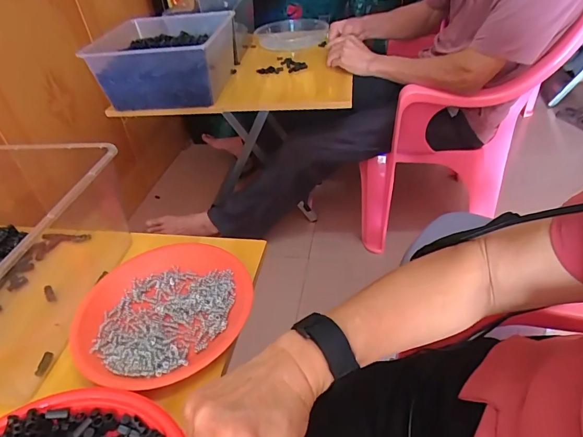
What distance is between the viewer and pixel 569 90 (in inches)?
74.85

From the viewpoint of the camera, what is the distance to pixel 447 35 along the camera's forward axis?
104.9 centimetres

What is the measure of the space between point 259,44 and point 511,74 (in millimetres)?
712

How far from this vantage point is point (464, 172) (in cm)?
110.2

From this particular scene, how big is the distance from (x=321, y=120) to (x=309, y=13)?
3.055ft

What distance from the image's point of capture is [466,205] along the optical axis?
1.557m

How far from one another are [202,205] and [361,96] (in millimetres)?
835

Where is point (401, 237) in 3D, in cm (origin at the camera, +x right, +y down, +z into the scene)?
(34.7, 5.8, 125.0)

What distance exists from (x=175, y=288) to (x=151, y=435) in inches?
7.14

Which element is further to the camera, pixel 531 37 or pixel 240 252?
pixel 531 37

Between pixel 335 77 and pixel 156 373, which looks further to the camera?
pixel 335 77

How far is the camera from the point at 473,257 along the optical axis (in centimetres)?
33.8

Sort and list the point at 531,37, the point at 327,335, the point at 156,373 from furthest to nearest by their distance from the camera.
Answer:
1. the point at 531,37
2. the point at 156,373
3. the point at 327,335

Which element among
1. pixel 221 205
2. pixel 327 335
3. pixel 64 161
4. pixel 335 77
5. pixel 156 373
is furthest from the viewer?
pixel 221 205

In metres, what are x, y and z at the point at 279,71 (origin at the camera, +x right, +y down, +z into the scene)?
(-0.033, -0.402, 1.084)

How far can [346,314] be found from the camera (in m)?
0.323

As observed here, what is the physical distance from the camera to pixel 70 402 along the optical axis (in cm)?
36.2

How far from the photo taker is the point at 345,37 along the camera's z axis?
102.1 centimetres

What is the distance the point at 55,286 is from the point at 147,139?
3.606ft

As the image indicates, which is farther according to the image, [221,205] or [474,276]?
[221,205]

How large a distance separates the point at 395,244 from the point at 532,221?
3.098 ft

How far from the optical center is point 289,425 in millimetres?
257

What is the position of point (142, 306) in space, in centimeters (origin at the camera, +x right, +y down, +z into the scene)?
(-17.7, 10.5, 47.4)
